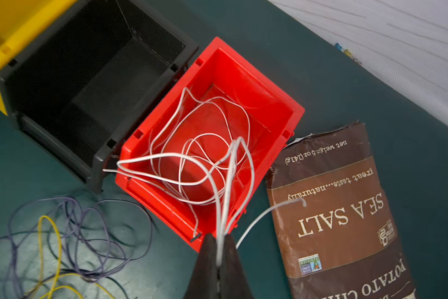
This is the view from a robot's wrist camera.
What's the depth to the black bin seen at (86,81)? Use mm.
Roughly 239 mm from the viewpoint.
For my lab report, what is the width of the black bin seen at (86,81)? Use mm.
Around 121 mm, I'd say.
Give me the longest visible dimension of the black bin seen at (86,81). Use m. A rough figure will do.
It measures roughly 0.18 m.
